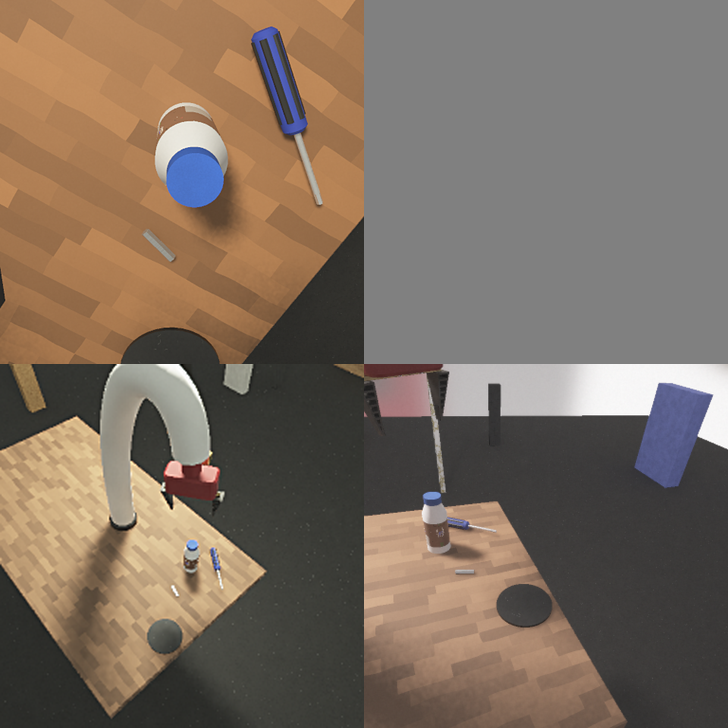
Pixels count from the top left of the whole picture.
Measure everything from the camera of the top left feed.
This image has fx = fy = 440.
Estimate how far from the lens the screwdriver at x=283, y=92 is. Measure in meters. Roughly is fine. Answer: I'd say 0.31 m.
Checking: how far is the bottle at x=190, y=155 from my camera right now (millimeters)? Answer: Around 226 mm.
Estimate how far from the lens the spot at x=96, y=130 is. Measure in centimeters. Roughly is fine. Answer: Roughly 34 cm from the viewpoint.
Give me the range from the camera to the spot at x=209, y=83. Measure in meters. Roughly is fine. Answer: Somewhere near 0.33 m.
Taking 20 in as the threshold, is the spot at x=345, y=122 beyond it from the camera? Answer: no
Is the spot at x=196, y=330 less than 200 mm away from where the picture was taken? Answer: no
